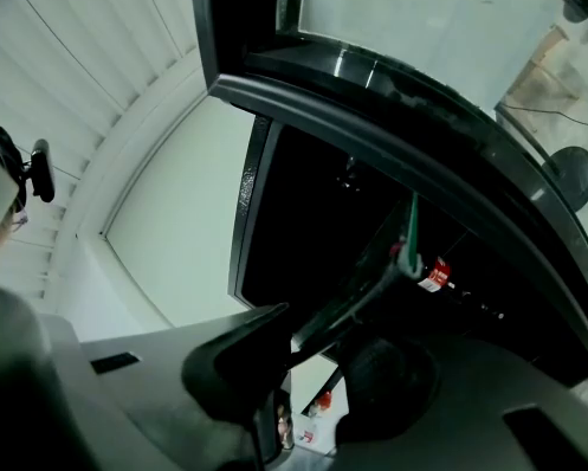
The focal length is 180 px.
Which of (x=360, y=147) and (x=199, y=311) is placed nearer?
(x=360, y=147)

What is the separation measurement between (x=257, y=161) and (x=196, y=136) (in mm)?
1462

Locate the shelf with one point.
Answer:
(368, 291)

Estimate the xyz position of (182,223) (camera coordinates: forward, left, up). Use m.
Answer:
(1.126, 0.752, 0.069)

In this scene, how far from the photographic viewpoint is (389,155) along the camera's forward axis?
0.063 m

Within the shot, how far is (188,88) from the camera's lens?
1152 millimetres

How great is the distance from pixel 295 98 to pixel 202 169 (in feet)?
4.377

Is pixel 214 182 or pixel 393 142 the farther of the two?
pixel 214 182

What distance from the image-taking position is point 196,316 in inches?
41.37

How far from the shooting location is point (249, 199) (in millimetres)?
195

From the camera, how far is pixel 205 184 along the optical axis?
1.144 meters

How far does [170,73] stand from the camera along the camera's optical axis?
1.055 m

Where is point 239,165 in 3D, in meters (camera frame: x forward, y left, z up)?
(1.134, 0.376, 0.466)

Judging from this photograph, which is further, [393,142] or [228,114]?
[228,114]

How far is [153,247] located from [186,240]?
30.5 centimetres

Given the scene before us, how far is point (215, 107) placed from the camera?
49.01 inches

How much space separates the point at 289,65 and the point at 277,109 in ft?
0.077

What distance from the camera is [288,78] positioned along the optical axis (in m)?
0.067
